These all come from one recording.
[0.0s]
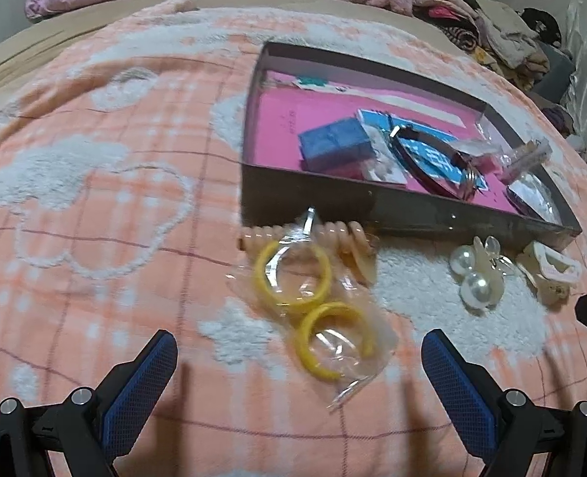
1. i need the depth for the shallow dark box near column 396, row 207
6.2 in.
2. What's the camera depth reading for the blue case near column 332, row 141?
6.9 in.
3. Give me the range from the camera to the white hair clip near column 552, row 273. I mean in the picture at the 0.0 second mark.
6.8 in.
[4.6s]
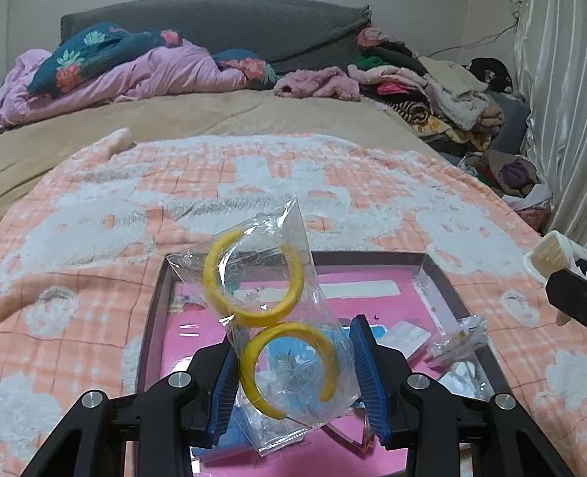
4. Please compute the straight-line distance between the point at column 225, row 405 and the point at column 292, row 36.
81.2 in.
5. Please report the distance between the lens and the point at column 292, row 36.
64.2 in.
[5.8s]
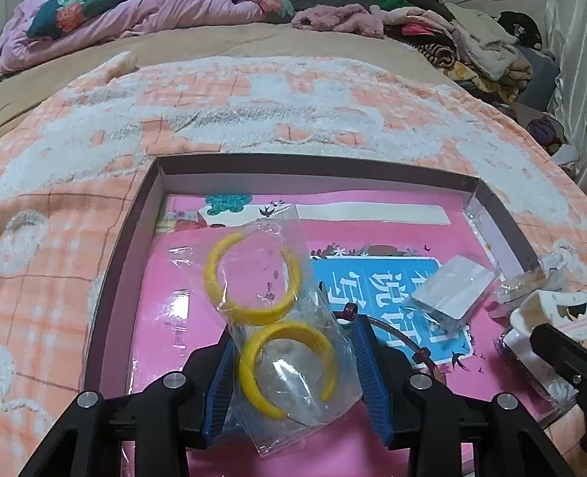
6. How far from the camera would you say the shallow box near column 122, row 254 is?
6.1 in.
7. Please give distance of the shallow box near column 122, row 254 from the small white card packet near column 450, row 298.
8.1 in.
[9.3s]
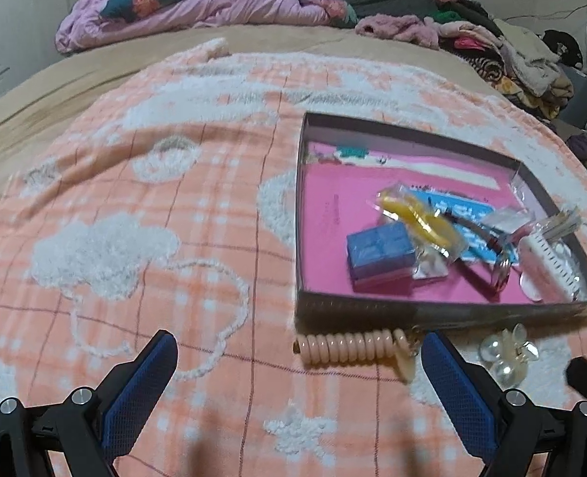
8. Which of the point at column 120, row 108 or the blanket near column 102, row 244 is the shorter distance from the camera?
The blanket near column 102, row 244.
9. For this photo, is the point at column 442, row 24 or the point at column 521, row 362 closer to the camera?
The point at column 521, row 362.
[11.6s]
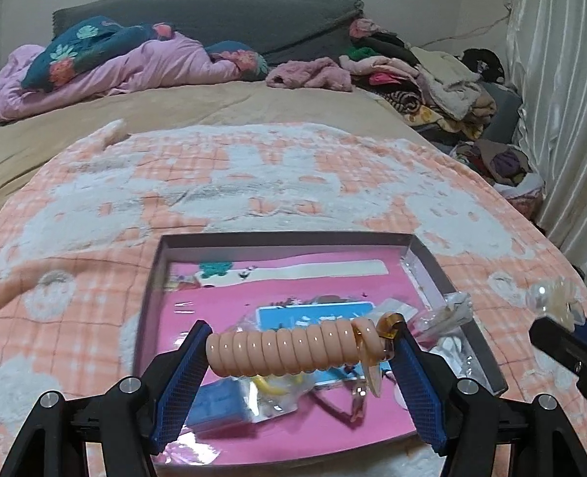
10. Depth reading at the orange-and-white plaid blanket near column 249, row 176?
19.9 in.
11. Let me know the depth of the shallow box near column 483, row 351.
9.2 in.
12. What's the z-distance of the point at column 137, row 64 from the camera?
41.8 in.
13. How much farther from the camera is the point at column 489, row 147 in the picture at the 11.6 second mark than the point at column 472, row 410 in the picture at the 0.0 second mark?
51.5 in.
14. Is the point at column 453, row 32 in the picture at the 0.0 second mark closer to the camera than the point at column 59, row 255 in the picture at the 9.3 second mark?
No.
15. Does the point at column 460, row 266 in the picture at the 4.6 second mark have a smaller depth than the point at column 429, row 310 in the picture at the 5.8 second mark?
No.
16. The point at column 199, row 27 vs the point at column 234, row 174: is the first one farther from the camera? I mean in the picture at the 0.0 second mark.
Yes.
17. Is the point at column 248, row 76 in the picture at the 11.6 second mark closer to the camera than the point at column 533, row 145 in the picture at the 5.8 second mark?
No.
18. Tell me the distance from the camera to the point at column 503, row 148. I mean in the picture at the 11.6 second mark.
52.4 in.
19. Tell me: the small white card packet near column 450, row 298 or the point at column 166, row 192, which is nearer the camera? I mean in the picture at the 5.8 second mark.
The small white card packet near column 450, row 298.
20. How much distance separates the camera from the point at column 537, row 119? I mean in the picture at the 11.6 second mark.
50.0 in.
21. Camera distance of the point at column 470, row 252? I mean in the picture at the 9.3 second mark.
9.1 in.
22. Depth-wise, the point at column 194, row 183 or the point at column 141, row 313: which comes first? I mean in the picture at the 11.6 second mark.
The point at column 141, row 313.
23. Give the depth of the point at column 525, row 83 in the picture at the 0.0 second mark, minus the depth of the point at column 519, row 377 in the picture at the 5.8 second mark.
42.6 in.
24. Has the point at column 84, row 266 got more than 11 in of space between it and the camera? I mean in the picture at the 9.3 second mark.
No.
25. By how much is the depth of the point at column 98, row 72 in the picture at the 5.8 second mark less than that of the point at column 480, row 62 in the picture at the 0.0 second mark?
31.1 in.
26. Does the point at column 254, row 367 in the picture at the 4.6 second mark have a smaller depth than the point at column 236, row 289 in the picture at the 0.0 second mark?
Yes.
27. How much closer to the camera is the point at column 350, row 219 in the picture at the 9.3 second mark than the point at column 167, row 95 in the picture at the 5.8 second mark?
5.9 in.
